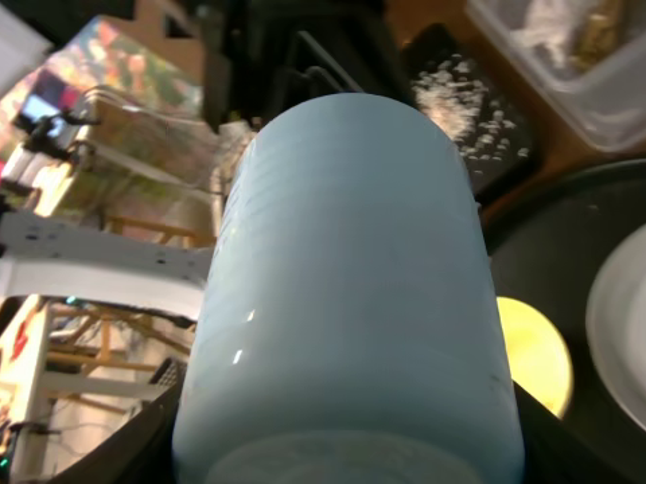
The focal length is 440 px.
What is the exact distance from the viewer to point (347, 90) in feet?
0.615

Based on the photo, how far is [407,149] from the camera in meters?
0.096

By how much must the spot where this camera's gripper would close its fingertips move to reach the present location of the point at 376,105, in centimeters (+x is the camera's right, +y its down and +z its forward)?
(1.1, -6.7, 0.9)

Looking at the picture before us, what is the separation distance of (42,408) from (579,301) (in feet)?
4.590

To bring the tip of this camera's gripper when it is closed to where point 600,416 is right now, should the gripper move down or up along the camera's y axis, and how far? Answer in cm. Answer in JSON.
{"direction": "down", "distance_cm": 9.9}

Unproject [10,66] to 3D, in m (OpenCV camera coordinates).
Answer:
(-0.169, -0.095, 0.238)

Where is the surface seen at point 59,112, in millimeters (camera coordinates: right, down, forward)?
(-1130, -558, 1890)

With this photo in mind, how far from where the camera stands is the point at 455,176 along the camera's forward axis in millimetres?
99

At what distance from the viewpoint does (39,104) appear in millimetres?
2075

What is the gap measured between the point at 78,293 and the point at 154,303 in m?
0.065

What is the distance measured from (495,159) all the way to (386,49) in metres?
0.319

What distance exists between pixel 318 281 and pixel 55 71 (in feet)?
8.372

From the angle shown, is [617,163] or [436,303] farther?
[617,163]

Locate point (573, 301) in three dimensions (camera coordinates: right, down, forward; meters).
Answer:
(0.217, 0.052, 0.370)

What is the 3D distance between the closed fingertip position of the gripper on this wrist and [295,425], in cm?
3.6

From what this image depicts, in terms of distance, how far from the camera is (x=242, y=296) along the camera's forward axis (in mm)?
75

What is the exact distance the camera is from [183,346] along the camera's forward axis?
7.128 ft

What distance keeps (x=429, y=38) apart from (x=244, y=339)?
619 mm

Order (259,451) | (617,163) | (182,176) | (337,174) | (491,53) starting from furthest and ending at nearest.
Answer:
(182,176)
(491,53)
(617,163)
(337,174)
(259,451)

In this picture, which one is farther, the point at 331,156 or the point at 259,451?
the point at 331,156

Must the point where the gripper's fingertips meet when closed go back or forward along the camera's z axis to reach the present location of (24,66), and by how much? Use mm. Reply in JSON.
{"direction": "forward", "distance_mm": 145}

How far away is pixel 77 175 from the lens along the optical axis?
197.7 cm

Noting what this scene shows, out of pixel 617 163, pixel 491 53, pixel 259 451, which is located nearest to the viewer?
pixel 259 451

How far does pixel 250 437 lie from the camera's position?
0.202 feet

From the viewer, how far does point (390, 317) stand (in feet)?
0.218

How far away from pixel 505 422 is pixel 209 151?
2674 mm

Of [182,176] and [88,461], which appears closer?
[88,461]
